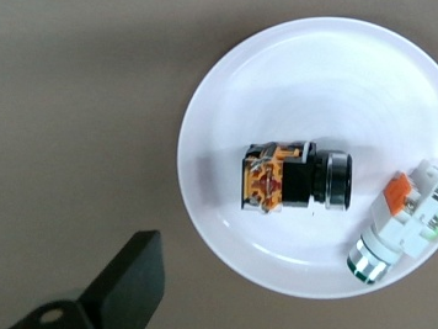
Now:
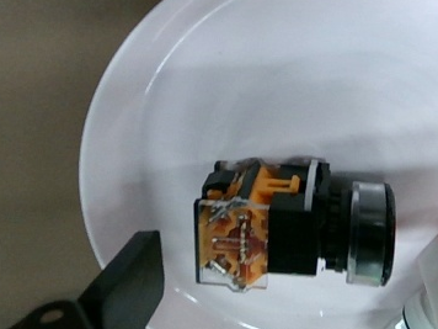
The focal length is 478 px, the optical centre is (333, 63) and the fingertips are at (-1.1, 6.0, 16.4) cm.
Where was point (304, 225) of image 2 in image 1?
[302, 172]
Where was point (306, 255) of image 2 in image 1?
[303, 190]
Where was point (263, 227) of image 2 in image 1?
[280, 173]
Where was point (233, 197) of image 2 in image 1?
[263, 157]
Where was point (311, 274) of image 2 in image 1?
[306, 203]
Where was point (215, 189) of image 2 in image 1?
[252, 155]
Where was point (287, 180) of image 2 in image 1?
[292, 151]
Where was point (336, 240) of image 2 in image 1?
[319, 181]
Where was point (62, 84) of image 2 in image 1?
[165, 102]
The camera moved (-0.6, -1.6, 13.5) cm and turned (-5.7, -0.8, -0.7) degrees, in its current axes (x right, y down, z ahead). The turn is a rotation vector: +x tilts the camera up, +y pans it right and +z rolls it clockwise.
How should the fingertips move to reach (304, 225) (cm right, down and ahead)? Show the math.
Same point in image 1: (302, 172)
Lens distortion: small
With the camera's turn undone = (302, 172) rotated by (5.7, 0.8, 0.7) degrees = (308, 123)
Disparity in y = 123 - 225 = -102 px
Pixels from centre = 123 - 63 = 60 px
Depth = (focal length · move down - pixels from centre · move ahead) / disparity = (478 · (-1.6) - 60 · 13.5) / (-102) = (-764.8 - 810) / (-102) = -1574.8 / (-102) = 15.4 cm
Right of the camera = (x - centre x) · depth / focal length = (304 - 333) · 15.4 / 478 = -0.9 cm
Down from the camera = (y - centre y) · depth / focal length = (225 - 63) · 15.4 / 478 = 5.2 cm
From the fingertips = (right, down, depth) - fingertips = (-0.9, 5.2, 15.4) - (-1.1, 6.0, 16.4) = (0.2, -0.8, -1.0) cm
Between the fingers? yes
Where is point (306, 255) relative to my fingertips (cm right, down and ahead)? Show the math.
Same point in image 1: (303, 190)
Lens distortion: small
With the camera's turn undone = (303, 190) rotated by (5.7, 0.8, 0.7) degrees = (309, 140)
Disparity in y = 140 - 255 = -115 px
Pixels from centre = 140 - 63 = 77 px
Depth = (focal length · move down - pixels from centre · move ahead) / disparity = (478 · (-1.6) - 77 · 13.5) / (-115) = (-764.8 - 1039.5) / (-115) = -1804.3 / (-115) = 15.7 cm
Right of the camera = (x - centre x) · depth / focal length = (306 - 333) · 15.7 / 478 = -0.9 cm
Down from the camera = (y - centre y) · depth / focal length = (255 - 63) · 15.7 / 478 = 6.3 cm
From the fingertips = (right, down, depth) - fingertips = (-0.9, 6.3, 15.7) - (-1.1, 6.0, 16.4) = (0.2, 0.3, -0.7) cm
Between the fingers? yes
